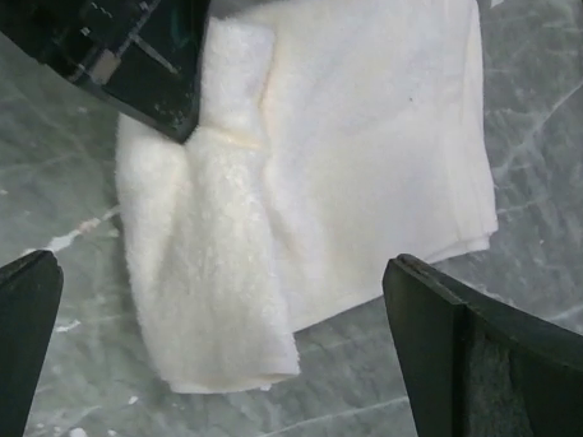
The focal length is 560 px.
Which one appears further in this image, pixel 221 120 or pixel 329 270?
pixel 329 270

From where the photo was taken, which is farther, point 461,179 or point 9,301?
point 461,179

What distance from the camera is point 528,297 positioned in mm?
364

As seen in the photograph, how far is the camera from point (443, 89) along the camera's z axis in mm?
296

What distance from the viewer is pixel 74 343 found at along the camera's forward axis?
0.251 meters

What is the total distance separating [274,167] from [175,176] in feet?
0.164

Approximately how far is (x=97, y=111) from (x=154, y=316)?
3.85 inches

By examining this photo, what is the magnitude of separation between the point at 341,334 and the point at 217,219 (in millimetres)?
118

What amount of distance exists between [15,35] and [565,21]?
13.13 inches

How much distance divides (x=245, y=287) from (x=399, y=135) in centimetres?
12.3

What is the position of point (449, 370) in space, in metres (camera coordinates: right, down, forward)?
(0.029, 0.028, 0.107)

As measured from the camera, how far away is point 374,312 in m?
0.317

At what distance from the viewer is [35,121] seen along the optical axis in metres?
0.237

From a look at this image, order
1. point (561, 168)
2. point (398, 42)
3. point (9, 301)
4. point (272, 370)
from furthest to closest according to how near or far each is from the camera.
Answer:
point (561, 168), point (398, 42), point (272, 370), point (9, 301)

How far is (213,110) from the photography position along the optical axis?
234 mm

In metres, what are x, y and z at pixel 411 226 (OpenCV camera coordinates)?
(0.062, 0.004, 0.297)

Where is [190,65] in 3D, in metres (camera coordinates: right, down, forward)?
(-0.040, -0.060, 0.214)

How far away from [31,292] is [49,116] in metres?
0.138

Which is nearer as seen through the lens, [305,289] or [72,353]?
[72,353]

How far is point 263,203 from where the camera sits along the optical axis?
239 millimetres

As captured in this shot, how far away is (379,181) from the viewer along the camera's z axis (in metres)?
0.289

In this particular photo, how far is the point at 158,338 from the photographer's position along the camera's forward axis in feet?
0.780

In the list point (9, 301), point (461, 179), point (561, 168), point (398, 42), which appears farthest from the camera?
point (561, 168)
